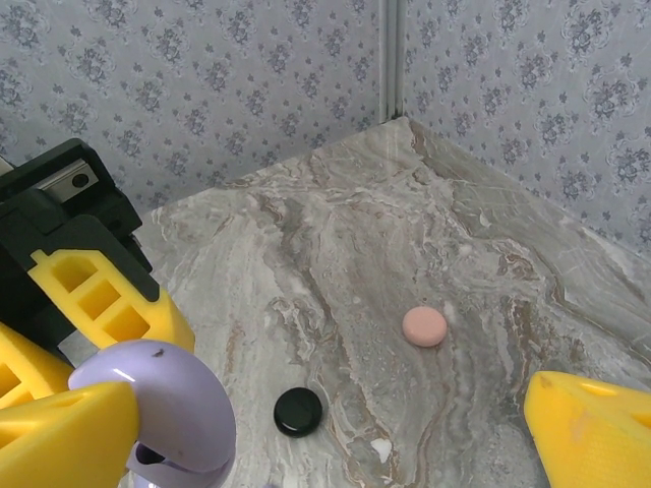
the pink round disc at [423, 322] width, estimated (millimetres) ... 47
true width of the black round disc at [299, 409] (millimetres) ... 48
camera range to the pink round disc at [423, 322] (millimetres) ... 452
